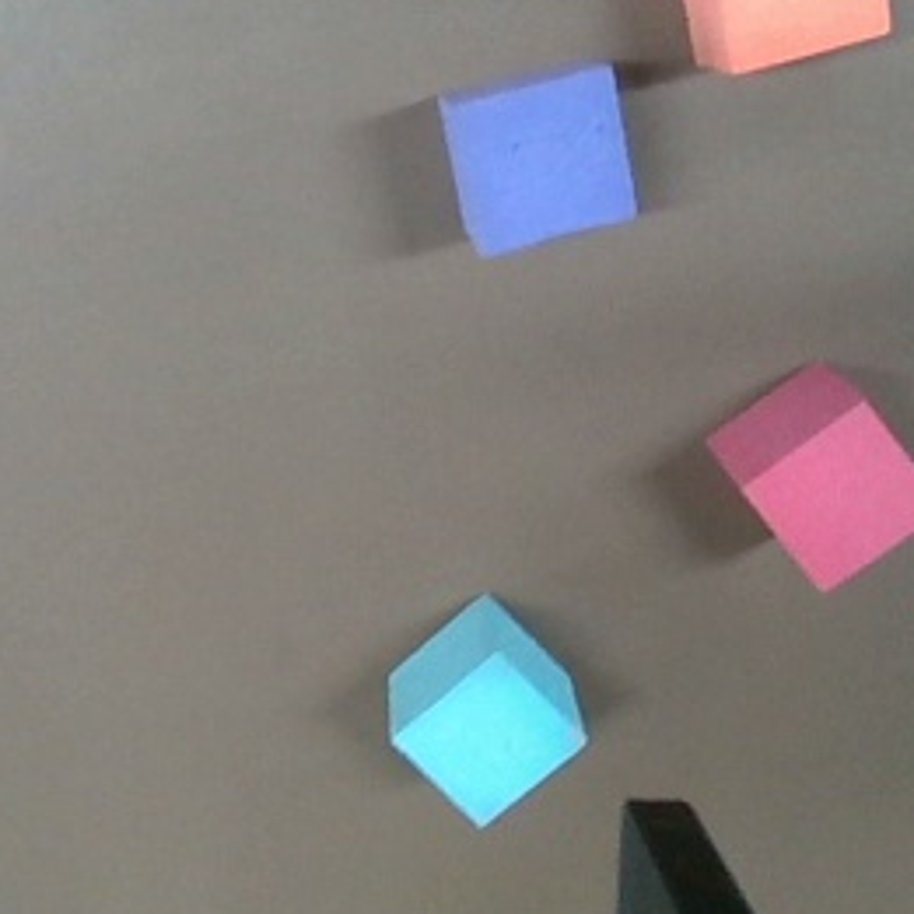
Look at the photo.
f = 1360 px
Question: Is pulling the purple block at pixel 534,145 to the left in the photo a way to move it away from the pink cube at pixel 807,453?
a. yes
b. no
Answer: a

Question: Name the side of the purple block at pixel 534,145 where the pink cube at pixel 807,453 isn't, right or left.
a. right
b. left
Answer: b

